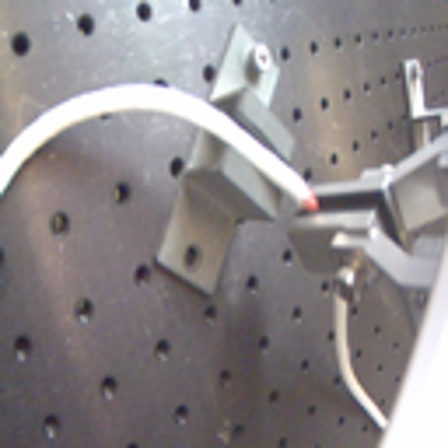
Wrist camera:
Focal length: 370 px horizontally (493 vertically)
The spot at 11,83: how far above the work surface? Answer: Its height is 0.0 centimeters.
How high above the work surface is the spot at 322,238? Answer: It's 5.2 centimeters up.
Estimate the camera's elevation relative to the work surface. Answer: It's 12.9 centimeters up.
